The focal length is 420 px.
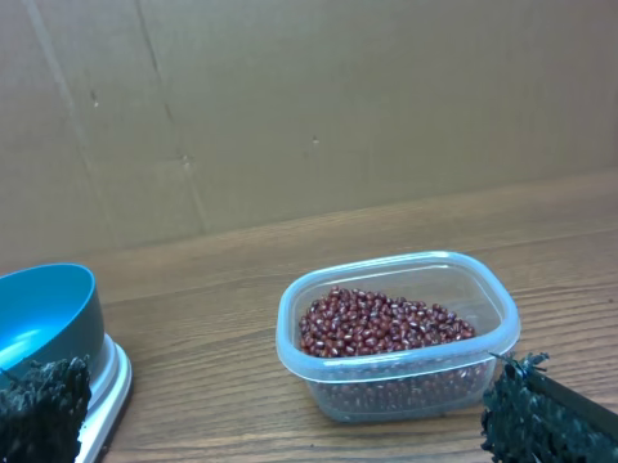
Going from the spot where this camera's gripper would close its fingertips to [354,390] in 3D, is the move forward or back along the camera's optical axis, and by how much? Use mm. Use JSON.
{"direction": "forward", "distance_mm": 172}

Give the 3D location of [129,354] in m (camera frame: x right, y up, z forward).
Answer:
(-0.181, -0.124, 0.413)

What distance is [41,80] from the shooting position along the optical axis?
0.55m

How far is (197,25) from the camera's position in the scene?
53.0 centimetres

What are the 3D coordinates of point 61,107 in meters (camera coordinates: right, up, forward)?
(-0.347, 0.174, 0.569)

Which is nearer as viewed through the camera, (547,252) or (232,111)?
(547,252)

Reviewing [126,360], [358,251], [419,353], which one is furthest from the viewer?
[358,251]

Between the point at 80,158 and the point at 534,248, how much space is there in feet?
2.01

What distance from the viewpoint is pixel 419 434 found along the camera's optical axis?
284mm

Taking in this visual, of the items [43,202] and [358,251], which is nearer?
[358,251]

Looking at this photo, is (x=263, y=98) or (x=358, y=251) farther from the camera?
(x=263, y=98)

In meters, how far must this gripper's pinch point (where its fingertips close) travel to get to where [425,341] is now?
0.21

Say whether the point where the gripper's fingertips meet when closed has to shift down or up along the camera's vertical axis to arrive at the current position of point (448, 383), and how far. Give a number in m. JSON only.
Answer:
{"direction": "down", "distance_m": 0.062}

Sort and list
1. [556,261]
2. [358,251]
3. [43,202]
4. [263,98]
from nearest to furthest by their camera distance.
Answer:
[556,261]
[358,251]
[263,98]
[43,202]

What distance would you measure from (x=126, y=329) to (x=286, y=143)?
0.32 m

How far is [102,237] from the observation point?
652mm

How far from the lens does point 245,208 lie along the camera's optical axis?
0.64 m

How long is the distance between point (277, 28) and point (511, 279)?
0.41m

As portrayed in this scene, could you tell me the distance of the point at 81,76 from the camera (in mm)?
553

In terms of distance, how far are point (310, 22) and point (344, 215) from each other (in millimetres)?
265

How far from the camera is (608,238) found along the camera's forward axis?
45.3cm

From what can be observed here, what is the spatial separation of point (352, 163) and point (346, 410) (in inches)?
15.52

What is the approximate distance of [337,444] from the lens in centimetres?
28.7

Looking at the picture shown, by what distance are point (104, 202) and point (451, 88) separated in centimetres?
53.0

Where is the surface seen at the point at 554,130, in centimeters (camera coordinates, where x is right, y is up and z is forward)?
(34.5, 14.2, 59.5)

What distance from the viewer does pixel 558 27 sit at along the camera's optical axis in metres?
0.54

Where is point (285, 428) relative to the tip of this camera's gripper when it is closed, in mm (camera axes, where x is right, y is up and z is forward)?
(-14, -110, 210)
